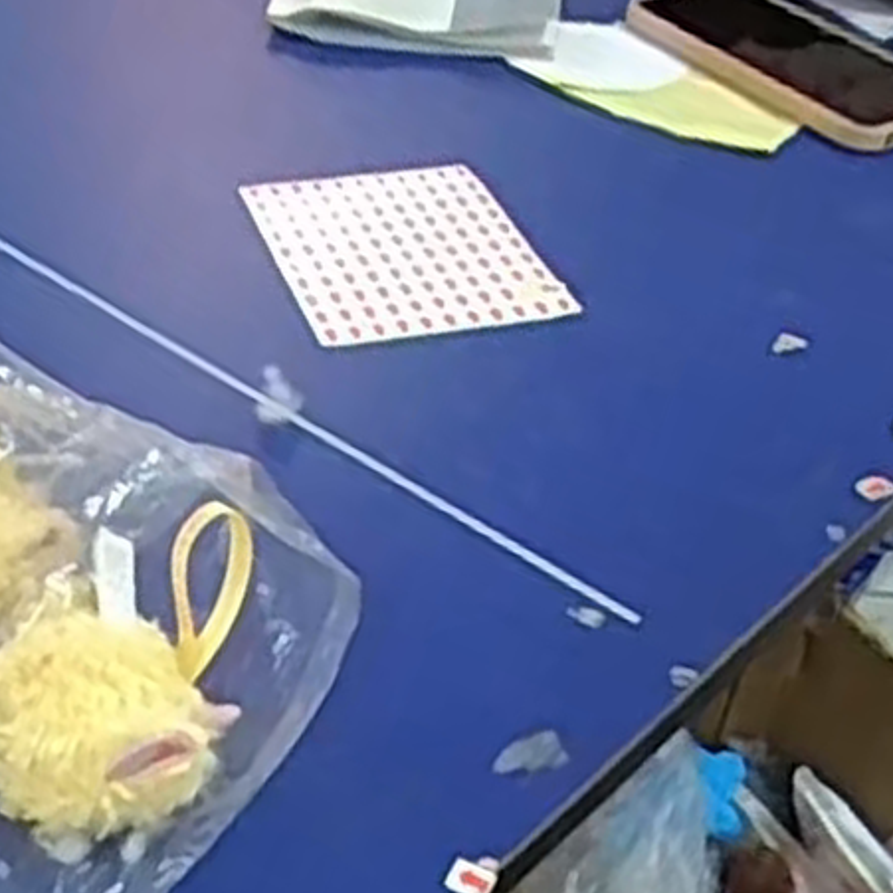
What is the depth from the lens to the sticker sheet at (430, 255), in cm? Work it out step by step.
Opposite edges: (238, 192), (581, 311)
Physical size across the line of sight: about 14.3 cm
Size in pixels = sqrt((581 - 238)^2 + (311 - 192)^2) = 363 px
Focal length: about 1480 px
Depth = focal length * physical size / size in pixels = 1480 * 14.3 / 363 = 58.3 cm
